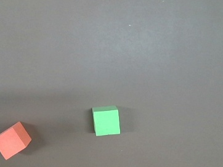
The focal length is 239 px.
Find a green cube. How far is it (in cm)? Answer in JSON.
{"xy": [106, 121], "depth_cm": 56.5}
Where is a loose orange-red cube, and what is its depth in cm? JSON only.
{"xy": [11, 140], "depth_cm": 57.7}
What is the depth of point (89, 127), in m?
0.628
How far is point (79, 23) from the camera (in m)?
0.598
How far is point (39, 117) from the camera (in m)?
0.626
